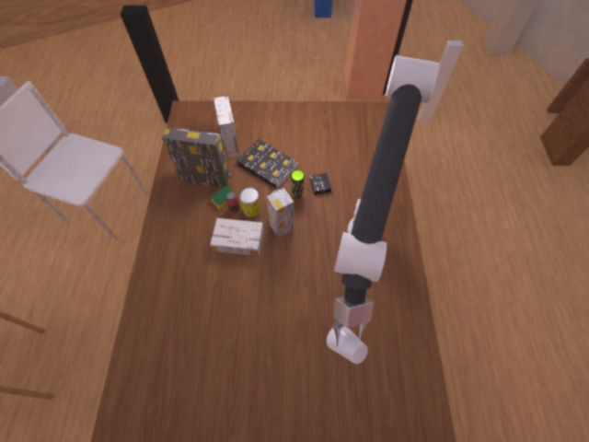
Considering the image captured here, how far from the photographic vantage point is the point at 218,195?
1.525 metres

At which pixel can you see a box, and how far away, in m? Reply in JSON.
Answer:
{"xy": [198, 157], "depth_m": 1.430}

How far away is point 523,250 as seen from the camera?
7.911 ft

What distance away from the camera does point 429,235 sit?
97.06 inches

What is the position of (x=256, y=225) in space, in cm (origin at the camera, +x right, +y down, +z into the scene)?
(-14.8, 1.6, 142.8)

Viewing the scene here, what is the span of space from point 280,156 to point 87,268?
1.556 meters

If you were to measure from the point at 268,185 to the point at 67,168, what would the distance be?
4.455 ft

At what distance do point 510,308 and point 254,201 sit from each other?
1.760 metres

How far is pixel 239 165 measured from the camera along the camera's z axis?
5.373 feet

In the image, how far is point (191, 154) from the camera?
1.422 m

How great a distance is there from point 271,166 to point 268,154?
0.070m

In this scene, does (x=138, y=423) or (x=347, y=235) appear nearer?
(x=347, y=235)

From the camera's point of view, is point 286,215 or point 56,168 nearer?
point 286,215

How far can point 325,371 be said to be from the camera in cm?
121.8

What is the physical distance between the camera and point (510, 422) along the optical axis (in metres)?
1.917

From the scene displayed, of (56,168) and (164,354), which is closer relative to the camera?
(164,354)

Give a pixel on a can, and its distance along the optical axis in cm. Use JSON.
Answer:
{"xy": [250, 202], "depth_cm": 142.0}

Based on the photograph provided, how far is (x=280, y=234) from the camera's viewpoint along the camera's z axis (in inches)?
57.02

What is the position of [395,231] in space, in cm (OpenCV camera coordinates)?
(40.5, 4.2, 148.1)
